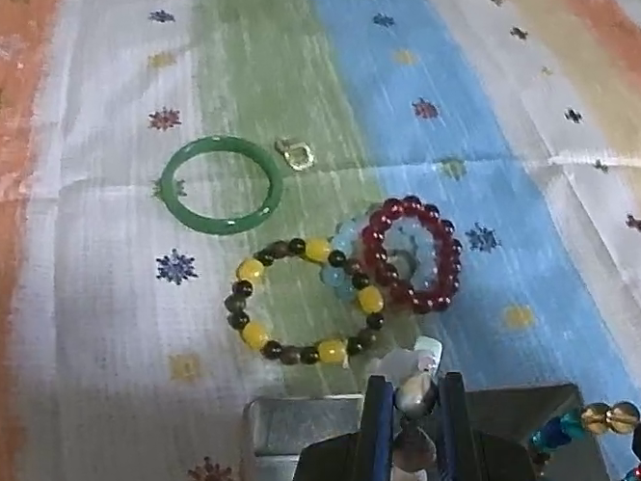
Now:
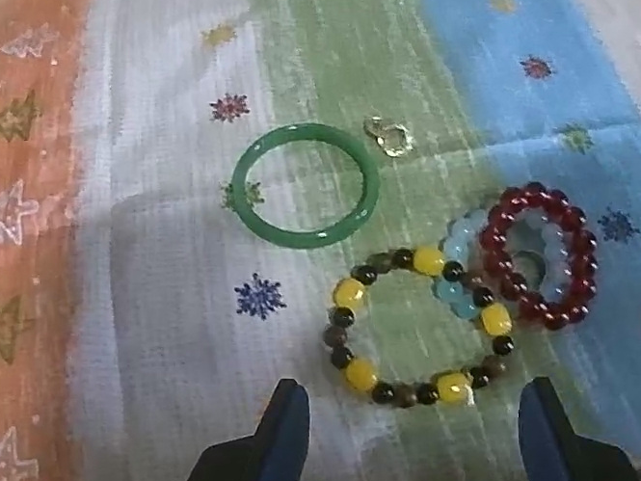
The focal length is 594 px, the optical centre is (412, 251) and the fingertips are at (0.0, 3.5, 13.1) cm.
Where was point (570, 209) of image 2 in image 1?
[440, 220]
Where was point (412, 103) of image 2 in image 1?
[316, 129]
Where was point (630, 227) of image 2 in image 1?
[494, 240]
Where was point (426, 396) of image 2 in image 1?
[308, 356]
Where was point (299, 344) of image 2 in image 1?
[206, 307]
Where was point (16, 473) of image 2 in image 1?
out of view
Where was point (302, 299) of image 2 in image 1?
[211, 272]
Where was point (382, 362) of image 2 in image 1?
[274, 327]
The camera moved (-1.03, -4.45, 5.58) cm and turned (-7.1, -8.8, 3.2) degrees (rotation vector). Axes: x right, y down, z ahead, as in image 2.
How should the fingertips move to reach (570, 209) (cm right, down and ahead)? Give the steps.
Same point in image 1: (440, 220)
Lens distortion: small
With the camera's turn undone = (440, 220) rotated by (7.1, 8.8, -3.2) degrees = (530, 140)
Parallax in y = 140 − 209 = -69 px
Pixels from centre = 140 − 251 = -111 px
Depth = (focal length × move down − pixels from centre × move ahead) ÷ parallax = (594 × (-4.45) − (-111) × 5.58) ÷ (-69) = (-2643.3 − (-619.38)) ÷ (-69) = -2023.92 ÷ (-69) = 29.3 cm
Right of the camera ≈ 8.0 cm
Down from the camera ≈ -2.1 cm
Offset = (right, down, depth) − fingertips = (8.0, -2.1, 29.3) − (0.0, 3.5, 13.1) = (8.0, -5.6, 16.2) cm
Is that point where the fingertips would close? no
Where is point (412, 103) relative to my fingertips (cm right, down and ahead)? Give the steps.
Same point in image 1: (316, 129)
Lens distortion: small
With the camera's turn undone = (316, 129) rotated by (7.1, 8.8, -3.2) degrees = (398, 55)
Parallax in y = 55 − 103 = -48 px
Pixels from centre = 55 − 251 = -196 px
Depth = (focal length × move down − pixels from centre × move ahead) ÷ parallax = (594 × (-4.45) − (-196) × 5.58) ÷ (-48) = (-2643.3 − (-1093.68)) ÷ (-48) = -1549.62 ÷ (-48) = 32.3 cm
Right of the camera ≈ 0.0 cm
Down from the camera ≈ -8.2 cm
Offset = (right, down, depth) − fingertips = (0.0, -8.2, 32.3) − (0.0, 3.5, 13.1) = (0.0, -11.7, 19.2) cm
Is that point where the fingertips would close? no
